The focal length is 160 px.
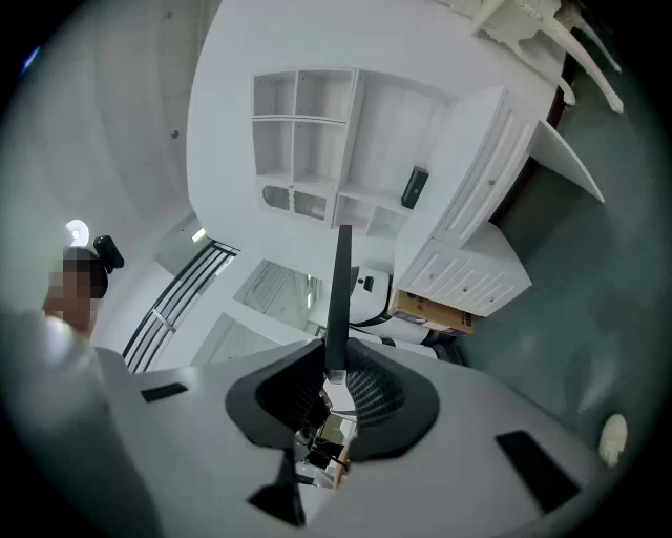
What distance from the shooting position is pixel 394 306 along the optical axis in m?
0.971

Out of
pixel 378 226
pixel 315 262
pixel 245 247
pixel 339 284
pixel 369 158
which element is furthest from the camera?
pixel 245 247

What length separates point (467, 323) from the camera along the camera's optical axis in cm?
93.7

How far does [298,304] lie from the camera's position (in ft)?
16.407

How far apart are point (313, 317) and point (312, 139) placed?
5.555 meters

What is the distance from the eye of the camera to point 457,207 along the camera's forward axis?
1.567 ft

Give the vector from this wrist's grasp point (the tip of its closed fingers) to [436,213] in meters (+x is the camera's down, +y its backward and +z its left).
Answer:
(-0.268, -0.470, -0.418)

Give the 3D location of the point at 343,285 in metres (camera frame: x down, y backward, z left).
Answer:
(0.016, -0.127, -0.006)

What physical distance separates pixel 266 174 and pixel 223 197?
104.8cm

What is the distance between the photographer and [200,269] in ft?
7.269

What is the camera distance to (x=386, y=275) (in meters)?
1.411

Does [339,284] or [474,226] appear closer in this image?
[339,284]

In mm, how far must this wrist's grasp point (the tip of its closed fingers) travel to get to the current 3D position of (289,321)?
5200

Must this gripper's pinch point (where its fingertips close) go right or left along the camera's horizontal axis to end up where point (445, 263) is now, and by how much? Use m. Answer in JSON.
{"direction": "right", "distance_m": 0.516}

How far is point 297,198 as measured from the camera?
1060 millimetres

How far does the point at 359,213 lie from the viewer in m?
1.257

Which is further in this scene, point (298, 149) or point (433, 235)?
point (298, 149)

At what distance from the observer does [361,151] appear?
0.913 metres

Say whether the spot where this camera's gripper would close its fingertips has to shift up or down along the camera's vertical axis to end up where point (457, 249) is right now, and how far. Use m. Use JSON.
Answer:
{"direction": "up", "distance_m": 0.123}

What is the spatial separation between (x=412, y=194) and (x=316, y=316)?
543.7cm

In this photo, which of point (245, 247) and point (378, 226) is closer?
point (378, 226)

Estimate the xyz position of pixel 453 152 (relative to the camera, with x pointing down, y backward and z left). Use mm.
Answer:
(-479, -498, -493)

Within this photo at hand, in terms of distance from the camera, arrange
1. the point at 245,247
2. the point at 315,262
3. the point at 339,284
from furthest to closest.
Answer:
1. the point at 245,247
2. the point at 315,262
3. the point at 339,284

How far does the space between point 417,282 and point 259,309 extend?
274.4cm

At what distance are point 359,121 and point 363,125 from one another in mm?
38

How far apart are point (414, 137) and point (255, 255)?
7.929ft

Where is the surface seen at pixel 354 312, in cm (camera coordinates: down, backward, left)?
(38.2, -125.6, -14.3)
